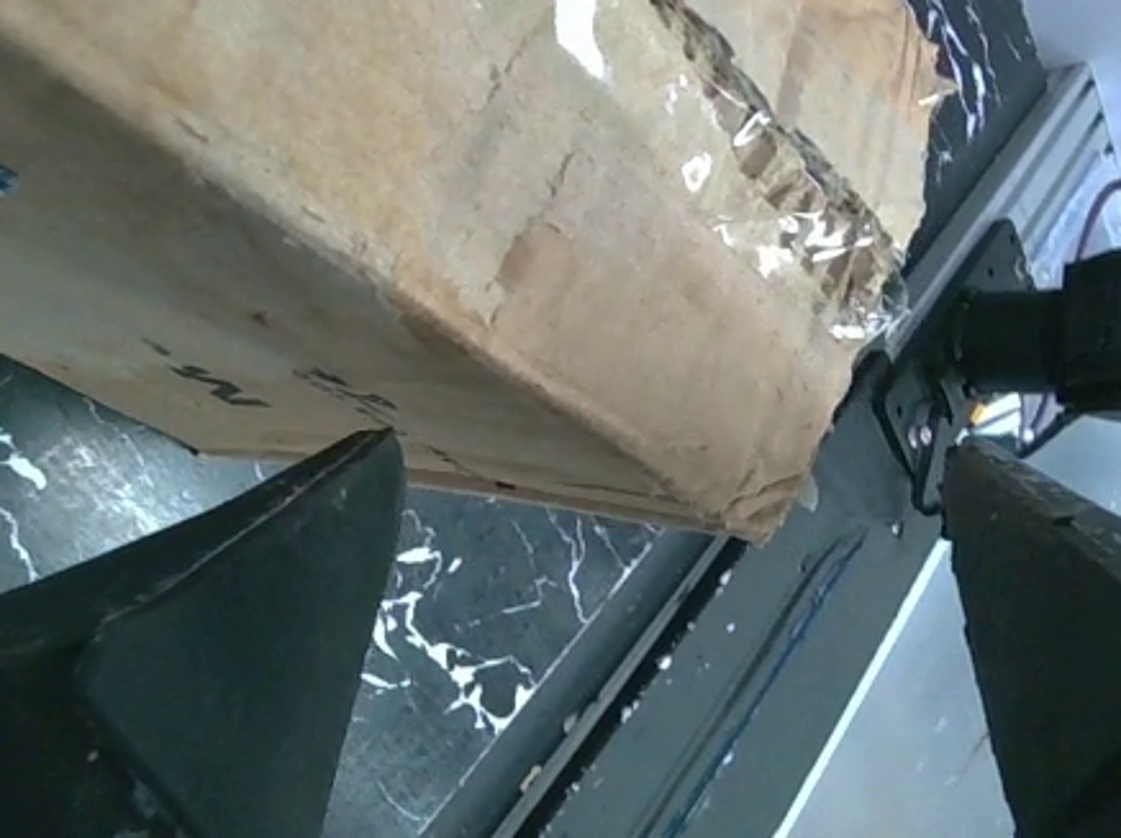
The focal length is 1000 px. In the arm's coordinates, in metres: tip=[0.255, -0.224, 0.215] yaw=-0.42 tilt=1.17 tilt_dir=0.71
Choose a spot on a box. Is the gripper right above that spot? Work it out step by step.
Box: at (370, 85)
Spot straight below the gripper: (665, 454)
Offset right in the image ≈ -0.058 m
Offset up in the image ≈ 0.037 m
Image right, in the arm's axes = (cos(yaw), sin(yaw)) = (cos(-0.42), sin(-0.42)) = (0.913, -0.408)
Image up, in the arm's axes = (-sin(yaw), cos(yaw)) = (0.408, 0.913)
Move = offset right × image right + offset up × image up = -0.058 × (0.913, -0.408) + 0.037 × (0.408, 0.913) = (-0.038, 0.057) m
New position = tip + move = (0.255, -0.224) + (-0.038, 0.057) = (0.217, -0.167) m
Distance to move = √((-0.038)² + 0.057²) = 0.069 m
Lined up (within 0.02 m)? 0.069 ≥ 0.02, so no
